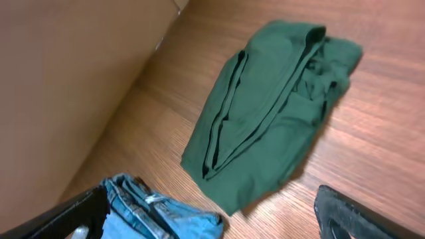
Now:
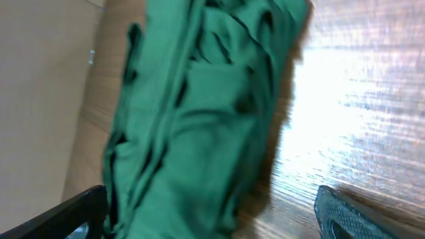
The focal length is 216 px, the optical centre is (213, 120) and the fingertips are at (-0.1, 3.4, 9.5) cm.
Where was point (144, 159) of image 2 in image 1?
[250, 133]
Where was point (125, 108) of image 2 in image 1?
[231, 100]
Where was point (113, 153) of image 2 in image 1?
[221, 124]
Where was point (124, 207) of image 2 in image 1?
[226, 157]
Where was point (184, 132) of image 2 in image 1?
[280, 126]
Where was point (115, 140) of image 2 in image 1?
[222, 117]
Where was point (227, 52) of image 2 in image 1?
[310, 93]
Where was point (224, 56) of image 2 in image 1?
[309, 95]
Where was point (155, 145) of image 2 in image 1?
[260, 127]
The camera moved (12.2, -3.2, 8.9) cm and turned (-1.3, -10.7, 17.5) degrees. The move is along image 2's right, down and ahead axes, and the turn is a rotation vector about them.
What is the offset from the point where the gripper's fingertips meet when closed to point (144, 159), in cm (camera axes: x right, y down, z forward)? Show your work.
In image 1: (250, 133)
Lens distortion: small
With the camera's turn undone = (250, 133) rotated by (1.3, 10.7, -17.5) degrees = (294, 110)
Shift in x = 294 - 144 = 150 px
Pixels from centre = 294 - 213 = 81 px
Depth = (focal length · move right - pixels from centre · move ahead) / shift = (216 · 12.2 - 81 · 8.9) / 150 = (2635.2 - 720.9) / 150 = 1914.3 / 150 = 12.8 cm
Right of the camera = (x - centre x) · depth / focal length = (144 - 213) · 12.8 / 216 = -4.1 cm
Down from the camera = (y - centre y) · depth / focal length = (159 - 120) · 12.8 / 216 = 2.3 cm
Offset = (right, down, depth) - fingertips = (-4.1, 2.3, 12.8) - (-0.1, 3.4, 9.5) = (-4.0, -1.1, 3.3) cm
Would closing now pinch that exact spot? no
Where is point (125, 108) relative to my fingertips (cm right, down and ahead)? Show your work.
In image 1: (231, 100)
Lens distortion: small
With the camera's turn undone = (231, 100) rotated by (1.3, 10.7, -17.5) degrees = (264, 84)
Shift in x = 264 - 125 = 139 px
Pixels from centre = 264 - 213 = 51 px
Depth = (focal length · move right - pixels from centre · move ahead) / shift = (216 · 12.2 - 51 · 8.9) / 139 = (2635.2 - 453.9) / 139 = 2181.3 / 139 = 15.7 cm
Right of the camera = (x - centre x) · depth / focal length = (125 - 213) · 15.7 / 216 = -6.4 cm
Down from the camera = (y - centre y) · depth / focal length = (108 - 120) · 15.7 / 216 = -0.9 cm
Offset = (right, down, depth) - fingertips = (-6.4, -0.9, 15.7) - (-0.1, 3.4, 9.5) = (-6.3, -4.3, 6.2) cm
Would closing now pinch that exact spot? no
